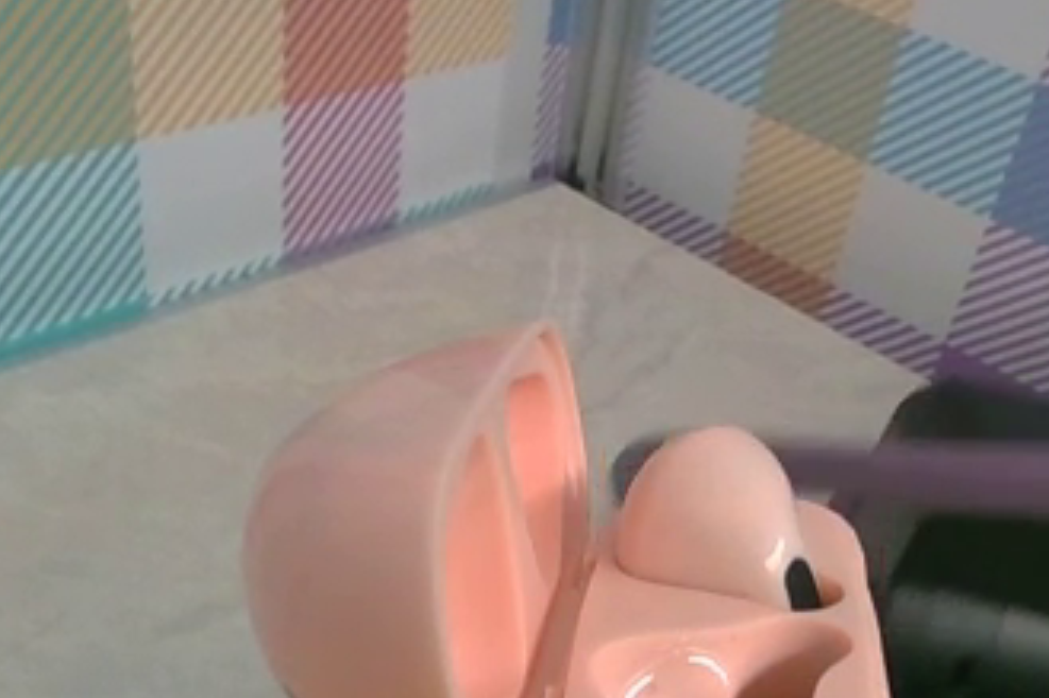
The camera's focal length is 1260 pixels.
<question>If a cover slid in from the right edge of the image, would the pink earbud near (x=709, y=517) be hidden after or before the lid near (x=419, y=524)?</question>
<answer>before</answer>
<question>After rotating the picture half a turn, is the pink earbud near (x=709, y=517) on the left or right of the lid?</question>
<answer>left</answer>
